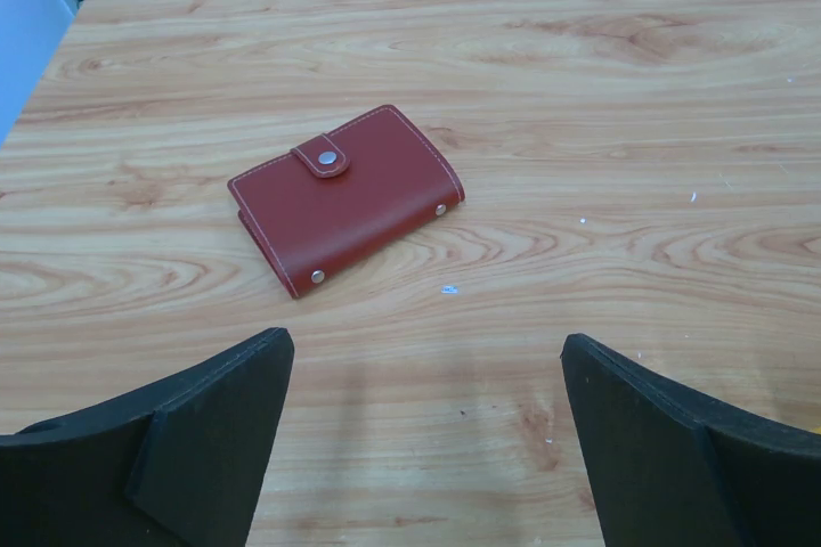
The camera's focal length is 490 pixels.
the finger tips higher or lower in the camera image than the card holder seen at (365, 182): lower
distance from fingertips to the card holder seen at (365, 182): 12.9 centimetres
